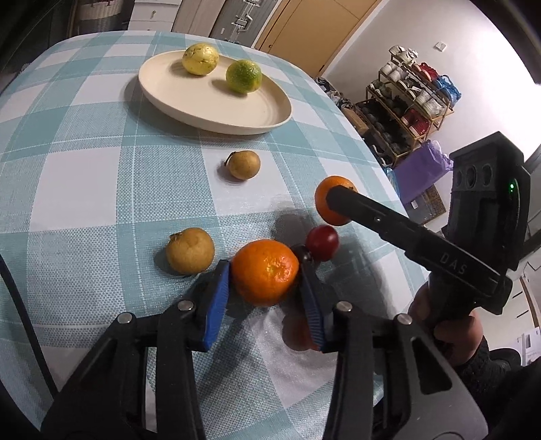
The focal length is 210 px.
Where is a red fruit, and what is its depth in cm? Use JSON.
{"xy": [322, 243], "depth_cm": 15.4}
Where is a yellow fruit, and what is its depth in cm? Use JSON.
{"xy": [200, 58], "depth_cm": 20.2}
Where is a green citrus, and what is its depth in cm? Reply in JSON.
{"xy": [243, 76], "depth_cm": 22.5}
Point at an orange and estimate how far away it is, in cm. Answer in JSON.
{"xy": [265, 271], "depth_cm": 10.7}
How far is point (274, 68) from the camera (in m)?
0.396
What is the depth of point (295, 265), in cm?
11.6
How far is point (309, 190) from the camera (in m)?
0.217
